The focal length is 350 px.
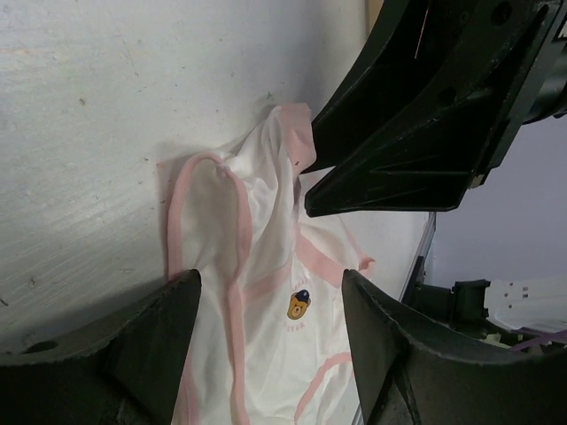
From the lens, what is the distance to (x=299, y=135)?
17.9 centimetres

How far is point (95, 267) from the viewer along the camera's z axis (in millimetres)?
114

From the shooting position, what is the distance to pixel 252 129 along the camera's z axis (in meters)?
0.181

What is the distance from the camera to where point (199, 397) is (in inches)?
6.42

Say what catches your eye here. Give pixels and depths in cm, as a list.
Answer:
- cloth [267, 266]: 18.0 cm

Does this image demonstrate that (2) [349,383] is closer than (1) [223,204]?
No

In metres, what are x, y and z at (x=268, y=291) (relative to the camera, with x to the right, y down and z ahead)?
(-0.011, 0.041, 0.185)

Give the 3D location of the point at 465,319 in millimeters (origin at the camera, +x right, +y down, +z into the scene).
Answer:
(289, 170, 560)

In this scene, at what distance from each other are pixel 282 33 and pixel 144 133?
115mm

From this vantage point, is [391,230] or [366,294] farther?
[391,230]

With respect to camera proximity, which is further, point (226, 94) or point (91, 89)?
point (226, 94)

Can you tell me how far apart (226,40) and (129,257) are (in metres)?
0.106

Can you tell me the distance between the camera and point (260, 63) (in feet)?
0.598

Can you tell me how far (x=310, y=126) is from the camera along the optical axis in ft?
0.596

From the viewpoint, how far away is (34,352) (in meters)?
0.065

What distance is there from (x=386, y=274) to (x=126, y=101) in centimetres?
42.7

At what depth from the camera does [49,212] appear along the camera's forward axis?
10.0 cm

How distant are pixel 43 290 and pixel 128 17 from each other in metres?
0.092
